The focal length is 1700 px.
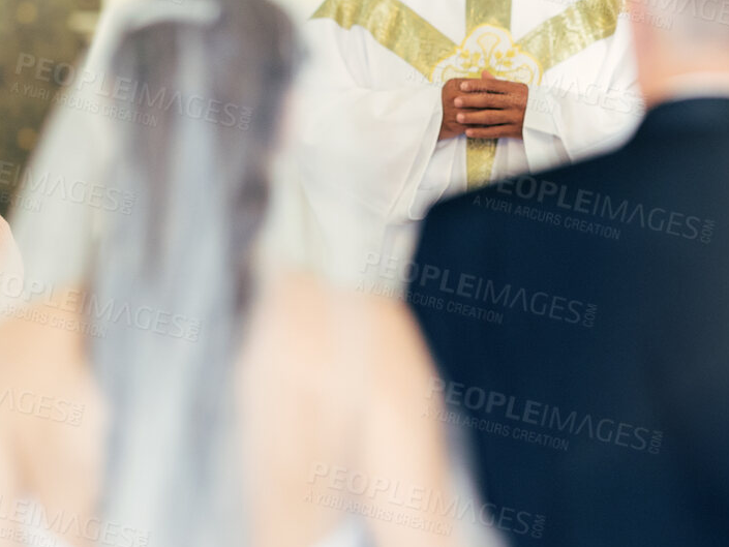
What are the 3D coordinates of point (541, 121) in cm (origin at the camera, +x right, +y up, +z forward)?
(37, 32, 353)

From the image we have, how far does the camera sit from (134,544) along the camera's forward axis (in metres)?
1.69

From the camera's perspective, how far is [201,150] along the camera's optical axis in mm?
1616

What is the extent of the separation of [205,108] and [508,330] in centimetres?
35

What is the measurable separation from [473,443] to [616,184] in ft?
0.96

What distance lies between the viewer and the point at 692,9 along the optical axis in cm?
161

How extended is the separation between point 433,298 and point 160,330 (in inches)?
10.3

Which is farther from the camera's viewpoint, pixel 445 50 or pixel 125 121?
pixel 445 50

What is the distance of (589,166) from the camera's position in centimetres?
163

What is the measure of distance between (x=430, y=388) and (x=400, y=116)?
196 cm

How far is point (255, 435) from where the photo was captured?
5.43ft

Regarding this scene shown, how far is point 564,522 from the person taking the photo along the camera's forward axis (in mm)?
1673

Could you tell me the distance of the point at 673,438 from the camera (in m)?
1.62

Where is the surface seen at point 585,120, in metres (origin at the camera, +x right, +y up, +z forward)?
(0.46, 0.32, 3.52)

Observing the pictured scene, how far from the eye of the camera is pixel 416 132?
11.7 feet

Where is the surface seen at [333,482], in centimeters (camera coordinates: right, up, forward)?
(-3, -20, 167)

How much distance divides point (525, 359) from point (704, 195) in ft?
0.77

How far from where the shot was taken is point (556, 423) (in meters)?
1.62

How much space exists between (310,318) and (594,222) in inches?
11.4

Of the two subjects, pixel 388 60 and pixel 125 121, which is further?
pixel 388 60

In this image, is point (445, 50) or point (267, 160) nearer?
point (267, 160)
